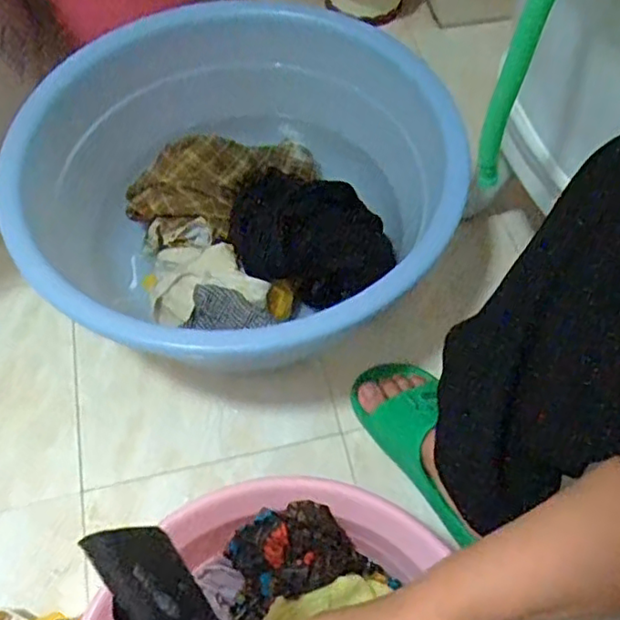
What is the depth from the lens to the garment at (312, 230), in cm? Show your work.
Edge pixels: (229, 241), (390, 241)
Real span across the line of sight ~ 20.3 cm
Span in the image = 390 - 229 = 161 px
Focal length ~ 640 px
Distance from the camera = focal length * real span / span in the image = 640 * 20.3 / 161 = 80.7 cm
